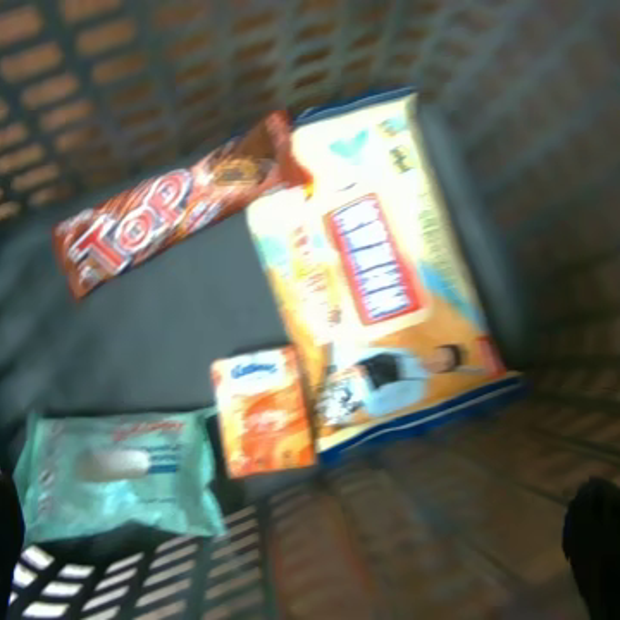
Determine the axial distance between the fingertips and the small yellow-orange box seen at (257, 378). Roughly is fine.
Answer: 9 in.
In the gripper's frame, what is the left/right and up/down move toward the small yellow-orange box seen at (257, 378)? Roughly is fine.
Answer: 1 in left, 5 in down.
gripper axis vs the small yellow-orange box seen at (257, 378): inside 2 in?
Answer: Nope.
